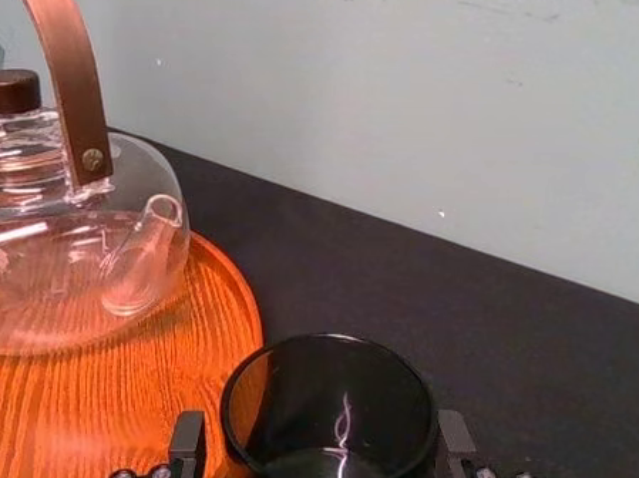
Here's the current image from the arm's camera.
Question: what depth is the point at (328, 162) at
[meters]
Answer: approximately 0.44 meters

Question: Tell me the distance from the viewpoint to the point at (208, 335). [meters]
Answer: approximately 0.29 meters

Question: Find which of the point at (152, 117) and the point at (37, 16) lies farther from the camera.
Answer: the point at (152, 117)

Question: Next: the point at (621, 266) or the point at (609, 367), which is closer to the camera?
Answer: the point at (609, 367)

Question: Q: distance between the point at (621, 266) and the point at (152, 117) (meters)?
Answer: approximately 0.43 meters

Question: Report the depth value at the point at (451, 192). [meters]
Answer: approximately 0.38 meters

